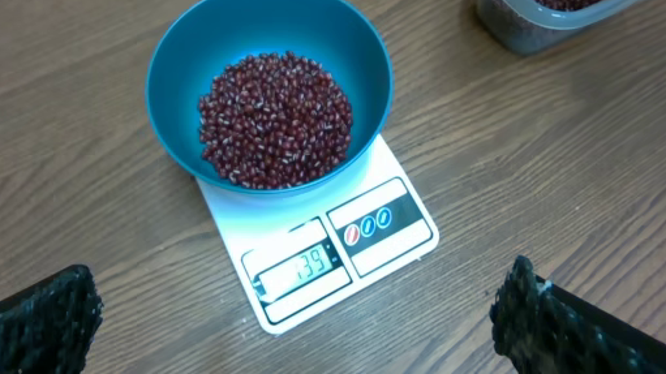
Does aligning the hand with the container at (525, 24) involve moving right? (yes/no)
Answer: yes
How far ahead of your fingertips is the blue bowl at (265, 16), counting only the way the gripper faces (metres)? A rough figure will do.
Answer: 0.28
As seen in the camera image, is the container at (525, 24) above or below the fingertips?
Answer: above
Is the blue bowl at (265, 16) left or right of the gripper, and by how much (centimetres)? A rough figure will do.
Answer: left 3
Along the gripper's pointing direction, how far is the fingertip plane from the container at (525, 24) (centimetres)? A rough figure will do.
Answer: 31
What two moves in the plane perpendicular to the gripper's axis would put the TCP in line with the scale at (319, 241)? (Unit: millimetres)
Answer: right 12; down 142
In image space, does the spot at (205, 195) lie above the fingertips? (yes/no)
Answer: yes
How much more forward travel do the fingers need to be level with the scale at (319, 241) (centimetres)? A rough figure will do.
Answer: 19
